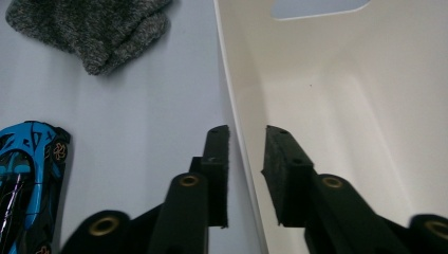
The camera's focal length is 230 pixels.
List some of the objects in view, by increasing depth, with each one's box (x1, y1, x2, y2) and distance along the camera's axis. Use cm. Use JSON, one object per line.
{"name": "blue toy car", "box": [0, 121, 70, 254], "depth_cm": 20.7}
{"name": "white plastic bin", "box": [0, 0, 260, 254], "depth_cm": 24.1}
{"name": "dark gray cloth", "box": [6, 0, 170, 75], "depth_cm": 24.5}
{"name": "white plastic bin", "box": [216, 0, 448, 254], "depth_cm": 25.0}

